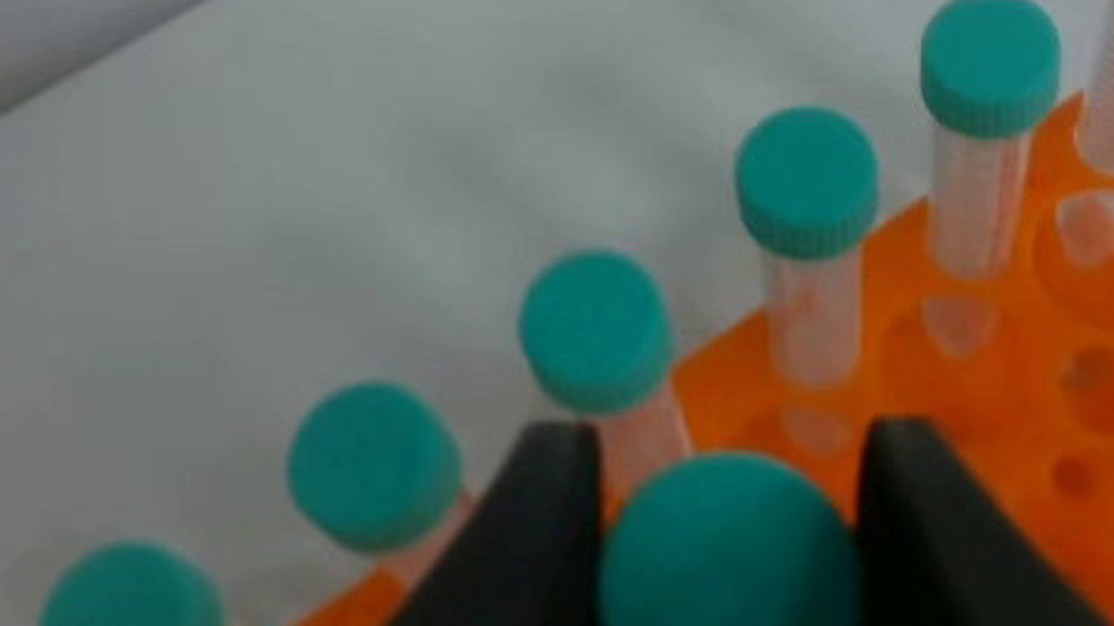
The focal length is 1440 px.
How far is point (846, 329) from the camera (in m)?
0.236
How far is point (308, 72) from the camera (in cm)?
36.8
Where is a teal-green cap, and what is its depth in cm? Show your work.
Location: (727, 591)
Edges: (598, 592), (858, 592)
Size in the image = 858 - 598 = 260 px
Real size ≈ 1.9 cm
Distance from the camera = focal length · real size / size in the image = 1440 · 1.9 / 260 = 10.5 cm
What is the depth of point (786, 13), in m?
0.367
